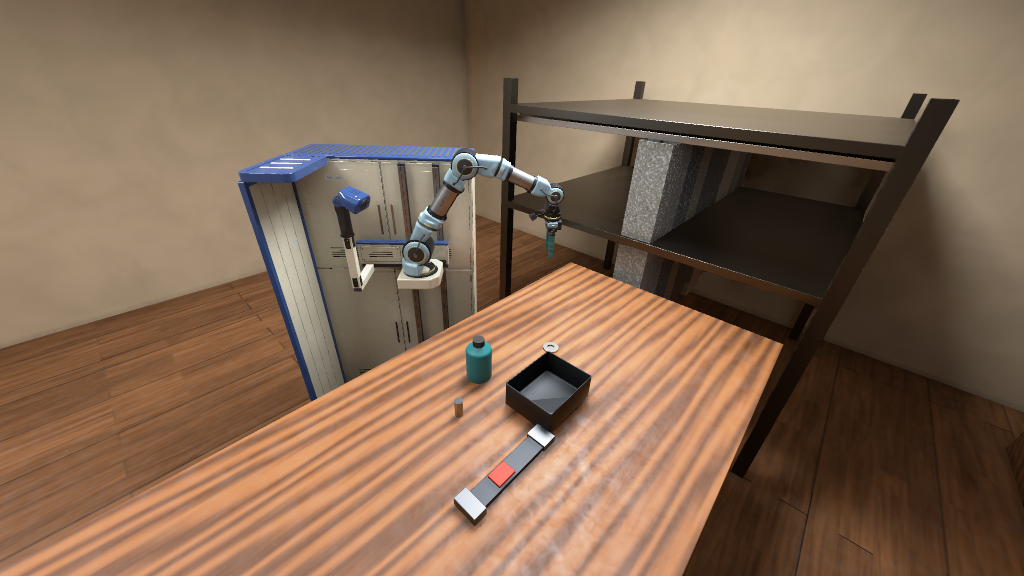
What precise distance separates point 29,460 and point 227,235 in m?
1.971

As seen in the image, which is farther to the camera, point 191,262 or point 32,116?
point 191,262

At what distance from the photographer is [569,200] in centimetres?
240.0

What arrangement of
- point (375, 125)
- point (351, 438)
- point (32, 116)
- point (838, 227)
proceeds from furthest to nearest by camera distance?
point (375, 125)
point (32, 116)
point (838, 227)
point (351, 438)

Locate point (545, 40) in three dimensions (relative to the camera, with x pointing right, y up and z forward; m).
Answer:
(0.333, 2.463, 3.674)

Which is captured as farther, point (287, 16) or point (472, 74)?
point (472, 74)

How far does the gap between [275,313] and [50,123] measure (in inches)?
69.36

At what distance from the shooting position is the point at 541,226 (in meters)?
4.563

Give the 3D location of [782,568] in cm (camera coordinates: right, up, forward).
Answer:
(114.4, -118.7, 156.2)

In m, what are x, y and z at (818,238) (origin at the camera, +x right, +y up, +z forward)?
(1.624, 0.262, 1.956)

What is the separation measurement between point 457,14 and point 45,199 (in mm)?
3914

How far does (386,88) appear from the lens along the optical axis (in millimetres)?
3871

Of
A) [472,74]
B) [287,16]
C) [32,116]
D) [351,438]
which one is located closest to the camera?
[351,438]

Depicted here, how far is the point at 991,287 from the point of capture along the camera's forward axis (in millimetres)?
2278

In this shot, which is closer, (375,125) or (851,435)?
(851,435)

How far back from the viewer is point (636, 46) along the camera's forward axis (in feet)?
10.306

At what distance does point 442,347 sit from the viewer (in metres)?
1.423

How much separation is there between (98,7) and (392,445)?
3463 millimetres

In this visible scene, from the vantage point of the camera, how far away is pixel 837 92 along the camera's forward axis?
2431 millimetres

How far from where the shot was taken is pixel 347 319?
190.2cm

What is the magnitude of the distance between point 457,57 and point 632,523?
4.859m

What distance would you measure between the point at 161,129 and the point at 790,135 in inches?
155.06

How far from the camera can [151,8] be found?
2.516m
